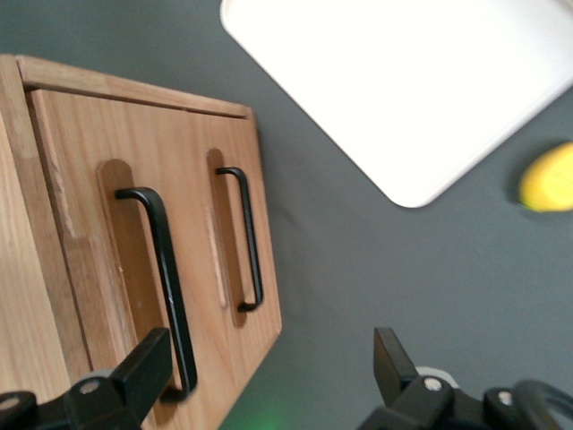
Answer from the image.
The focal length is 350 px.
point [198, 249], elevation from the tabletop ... 193 millimetres
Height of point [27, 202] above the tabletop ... 339 millimetres
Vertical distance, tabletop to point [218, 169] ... 130 millimetres
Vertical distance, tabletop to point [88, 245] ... 311 millimetres
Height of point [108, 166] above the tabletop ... 282 millimetres
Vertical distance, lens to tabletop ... 469 millimetres
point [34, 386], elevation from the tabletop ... 344 millimetres
